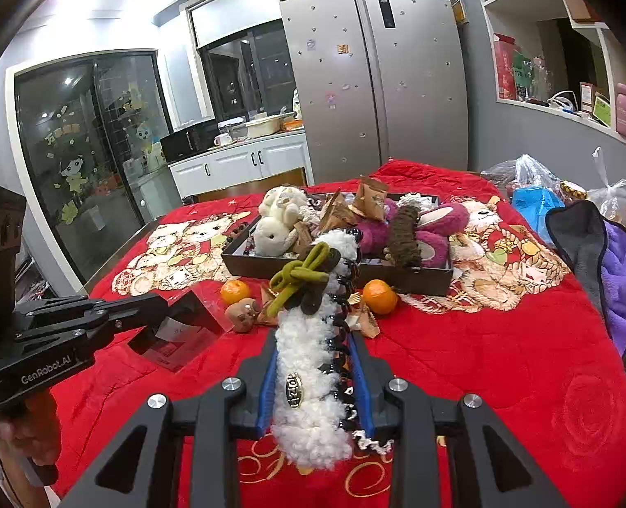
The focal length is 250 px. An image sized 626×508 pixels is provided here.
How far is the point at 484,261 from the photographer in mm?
295

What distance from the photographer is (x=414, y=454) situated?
0.04 meters

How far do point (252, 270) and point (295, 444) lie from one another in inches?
11.34

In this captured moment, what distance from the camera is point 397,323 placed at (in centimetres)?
24.7

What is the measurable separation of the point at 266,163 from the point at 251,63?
3.429 feet

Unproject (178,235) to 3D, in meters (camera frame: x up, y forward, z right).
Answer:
(0.047, 0.542, -0.322)

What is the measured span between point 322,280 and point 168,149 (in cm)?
233.0

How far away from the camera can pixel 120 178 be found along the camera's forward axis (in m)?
1.48

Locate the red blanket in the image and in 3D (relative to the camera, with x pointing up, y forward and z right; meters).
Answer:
(483, 355), at (-0.095, 0.188, 0.166)

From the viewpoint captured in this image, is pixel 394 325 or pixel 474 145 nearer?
pixel 394 325

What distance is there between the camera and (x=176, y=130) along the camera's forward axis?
6.557ft

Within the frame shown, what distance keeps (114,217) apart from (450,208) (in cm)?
211.2

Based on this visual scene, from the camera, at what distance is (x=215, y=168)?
1.86 metres

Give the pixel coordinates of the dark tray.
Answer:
(401, 278)

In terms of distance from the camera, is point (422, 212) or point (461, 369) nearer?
point (461, 369)

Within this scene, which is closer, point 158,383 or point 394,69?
point 158,383

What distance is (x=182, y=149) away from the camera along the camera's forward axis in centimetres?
181.0

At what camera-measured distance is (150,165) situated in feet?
6.20

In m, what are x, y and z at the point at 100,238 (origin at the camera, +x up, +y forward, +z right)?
(0.149, 1.433, -1.640)
